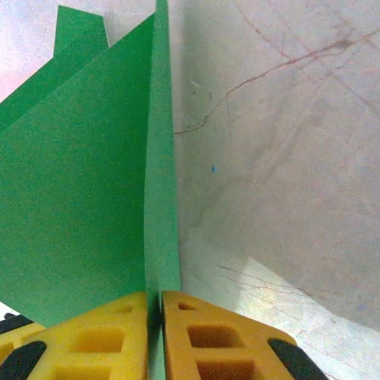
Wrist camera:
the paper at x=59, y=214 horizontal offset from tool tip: 29 mm to the left.
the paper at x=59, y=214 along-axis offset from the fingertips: 13 mm.
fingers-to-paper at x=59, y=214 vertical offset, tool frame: 25 mm up.
